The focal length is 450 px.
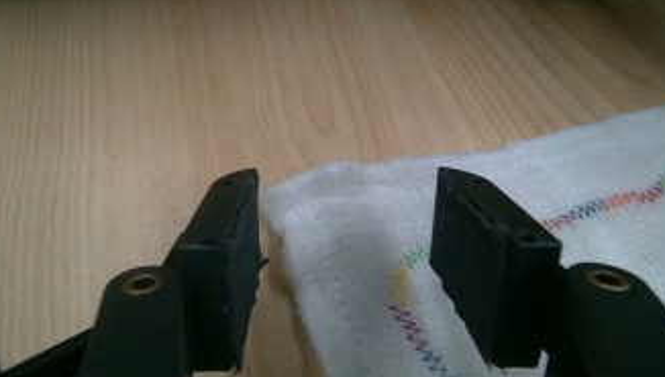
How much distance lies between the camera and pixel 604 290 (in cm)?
6.4

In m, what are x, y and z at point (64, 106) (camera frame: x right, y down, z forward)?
(-0.084, -0.026, 0.134)

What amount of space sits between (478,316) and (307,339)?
0.049 metres

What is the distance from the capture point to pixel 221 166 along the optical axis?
5.19 inches

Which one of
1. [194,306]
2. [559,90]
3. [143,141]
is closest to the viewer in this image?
[194,306]

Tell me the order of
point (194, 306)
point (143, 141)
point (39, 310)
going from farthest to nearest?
point (143, 141), point (39, 310), point (194, 306)

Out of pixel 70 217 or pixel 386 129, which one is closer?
pixel 70 217

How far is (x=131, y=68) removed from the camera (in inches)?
5.67

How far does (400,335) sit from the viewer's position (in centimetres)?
11.7

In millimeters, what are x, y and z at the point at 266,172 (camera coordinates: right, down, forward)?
(-20, -5, 133)

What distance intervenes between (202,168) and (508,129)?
102 mm

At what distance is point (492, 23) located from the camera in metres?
0.179

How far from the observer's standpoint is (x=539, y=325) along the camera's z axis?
73 millimetres

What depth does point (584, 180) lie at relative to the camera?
0.486 ft

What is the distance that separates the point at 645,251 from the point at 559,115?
0.170 ft

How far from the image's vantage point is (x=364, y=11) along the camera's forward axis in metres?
0.172

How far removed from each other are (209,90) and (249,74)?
0.015 metres

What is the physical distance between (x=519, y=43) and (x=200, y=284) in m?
0.160

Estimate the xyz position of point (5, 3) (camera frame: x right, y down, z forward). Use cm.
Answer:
(-11.8, -6.7, 15.0)

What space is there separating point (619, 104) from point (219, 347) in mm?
166

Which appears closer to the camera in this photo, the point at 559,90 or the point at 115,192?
the point at 115,192

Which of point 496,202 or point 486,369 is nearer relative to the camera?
point 496,202

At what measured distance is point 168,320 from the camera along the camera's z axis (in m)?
0.056
